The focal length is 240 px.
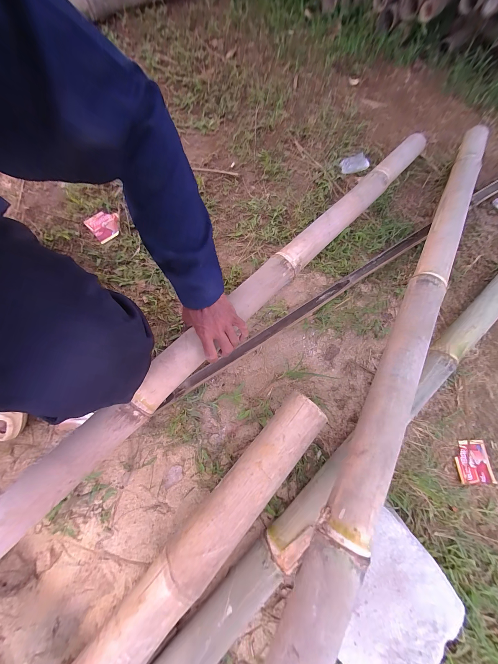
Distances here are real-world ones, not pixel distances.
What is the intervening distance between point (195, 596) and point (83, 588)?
0.229 m

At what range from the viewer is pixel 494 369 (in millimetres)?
614

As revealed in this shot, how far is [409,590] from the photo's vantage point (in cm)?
38.2

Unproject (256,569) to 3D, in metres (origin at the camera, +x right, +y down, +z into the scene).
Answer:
(0.013, 0.396, 0.402)

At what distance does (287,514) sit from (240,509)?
10.6 centimetres

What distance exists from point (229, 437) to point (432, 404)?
1.608 ft

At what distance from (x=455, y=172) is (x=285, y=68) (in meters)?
0.784

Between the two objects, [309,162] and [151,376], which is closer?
[151,376]

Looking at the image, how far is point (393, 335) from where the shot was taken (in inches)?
18.24

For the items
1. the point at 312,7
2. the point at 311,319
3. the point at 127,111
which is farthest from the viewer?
the point at 312,7

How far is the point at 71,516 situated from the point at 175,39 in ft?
5.146

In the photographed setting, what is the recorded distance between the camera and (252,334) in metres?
0.606

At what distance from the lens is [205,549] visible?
38.3 cm

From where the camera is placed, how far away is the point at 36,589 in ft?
1.391

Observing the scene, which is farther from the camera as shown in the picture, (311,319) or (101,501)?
(311,319)

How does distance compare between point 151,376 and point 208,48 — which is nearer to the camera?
point 151,376

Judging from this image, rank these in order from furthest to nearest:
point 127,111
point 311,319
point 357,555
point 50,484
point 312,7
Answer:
point 312,7, point 311,319, point 50,484, point 357,555, point 127,111

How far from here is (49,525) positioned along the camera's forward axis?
0.452 meters

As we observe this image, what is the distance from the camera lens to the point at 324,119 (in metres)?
0.824

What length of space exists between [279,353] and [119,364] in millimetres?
427

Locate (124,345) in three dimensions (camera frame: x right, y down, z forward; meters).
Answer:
(-0.116, 0.012, 0.224)

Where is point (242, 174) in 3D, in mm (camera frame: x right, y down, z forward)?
(-21, -507, 779)

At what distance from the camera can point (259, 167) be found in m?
0.767
